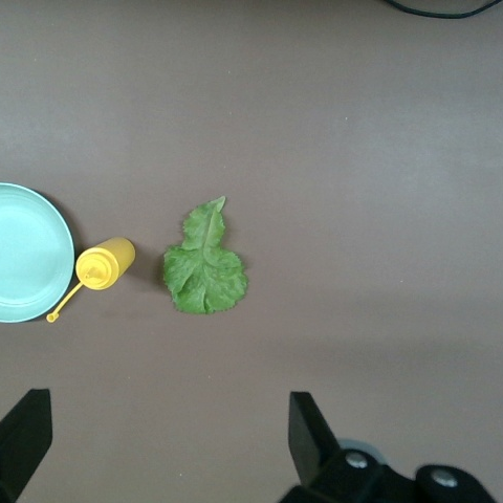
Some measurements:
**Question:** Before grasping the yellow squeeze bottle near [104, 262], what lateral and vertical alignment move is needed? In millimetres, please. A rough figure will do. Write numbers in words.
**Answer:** left by ninety-one millimetres; up by eighteen millimetres

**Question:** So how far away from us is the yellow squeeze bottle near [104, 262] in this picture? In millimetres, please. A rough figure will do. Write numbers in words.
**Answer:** four hundred thirty-nine millimetres

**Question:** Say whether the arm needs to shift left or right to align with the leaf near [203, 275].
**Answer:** right

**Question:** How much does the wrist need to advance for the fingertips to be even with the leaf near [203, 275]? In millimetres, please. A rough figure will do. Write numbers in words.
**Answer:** four hundred fourteen millimetres

